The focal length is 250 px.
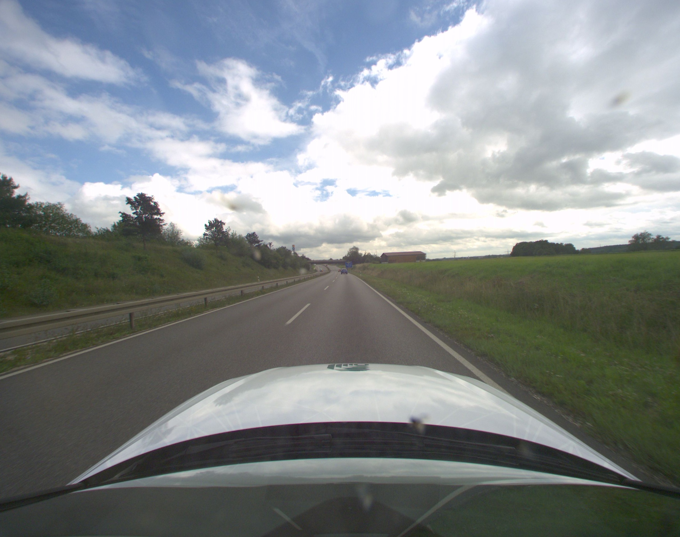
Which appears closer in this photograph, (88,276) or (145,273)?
(88,276)

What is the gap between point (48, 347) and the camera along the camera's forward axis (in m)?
5.78

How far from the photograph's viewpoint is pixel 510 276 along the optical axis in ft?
38.8

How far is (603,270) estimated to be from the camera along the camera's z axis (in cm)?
829

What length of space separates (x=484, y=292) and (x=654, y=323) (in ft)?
20.0

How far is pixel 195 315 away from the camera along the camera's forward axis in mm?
9330

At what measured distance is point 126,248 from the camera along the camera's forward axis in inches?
1217

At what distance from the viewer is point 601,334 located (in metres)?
5.68

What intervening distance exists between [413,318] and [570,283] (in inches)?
222

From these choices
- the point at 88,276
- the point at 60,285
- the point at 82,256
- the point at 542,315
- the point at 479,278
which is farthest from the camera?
the point at 82,256

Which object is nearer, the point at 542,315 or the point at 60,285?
the point at 542,315

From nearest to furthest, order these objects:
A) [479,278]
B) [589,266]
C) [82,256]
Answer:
[589,266] < [479,278] < [82,256]

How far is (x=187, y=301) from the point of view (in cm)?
976

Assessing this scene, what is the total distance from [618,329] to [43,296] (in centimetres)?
2678

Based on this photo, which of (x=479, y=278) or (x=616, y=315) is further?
(x=479, y=278)

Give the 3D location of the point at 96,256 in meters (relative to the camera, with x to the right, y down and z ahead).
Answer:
(-24.81, -1.04, 25.43)

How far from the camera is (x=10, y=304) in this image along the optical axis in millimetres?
14850

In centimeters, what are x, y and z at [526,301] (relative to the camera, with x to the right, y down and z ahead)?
(615, 116, 861)

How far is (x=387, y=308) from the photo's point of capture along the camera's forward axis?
9.63 m

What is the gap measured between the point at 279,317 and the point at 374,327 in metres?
3.37

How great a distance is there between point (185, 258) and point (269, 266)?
123 feet

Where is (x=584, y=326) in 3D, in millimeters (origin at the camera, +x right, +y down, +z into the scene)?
(5781, 1422, 6142)

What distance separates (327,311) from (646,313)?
26.4ft
